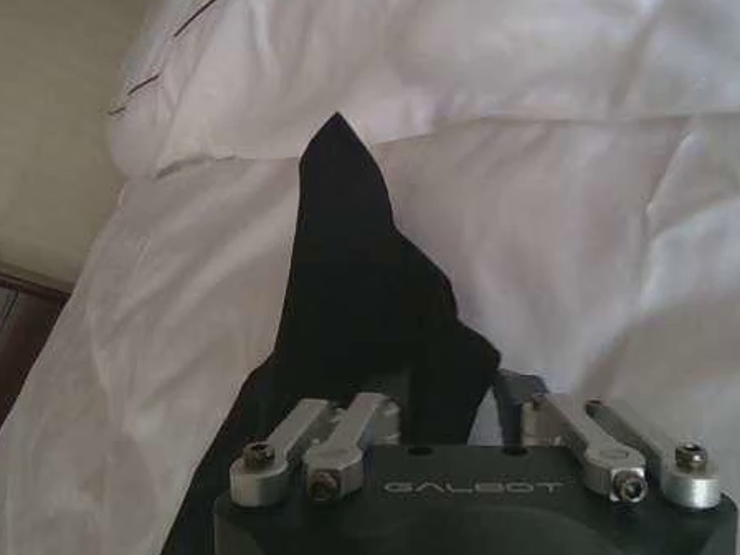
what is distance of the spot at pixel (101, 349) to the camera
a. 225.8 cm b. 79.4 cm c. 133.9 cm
b
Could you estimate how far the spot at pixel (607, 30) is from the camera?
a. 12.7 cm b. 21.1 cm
b
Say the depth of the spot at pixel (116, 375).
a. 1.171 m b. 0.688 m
b
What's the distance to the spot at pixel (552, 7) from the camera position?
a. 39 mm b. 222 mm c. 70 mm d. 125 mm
b
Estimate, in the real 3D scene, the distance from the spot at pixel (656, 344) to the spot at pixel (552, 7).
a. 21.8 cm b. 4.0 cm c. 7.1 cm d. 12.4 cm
d
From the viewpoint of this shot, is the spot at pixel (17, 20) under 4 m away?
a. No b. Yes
b
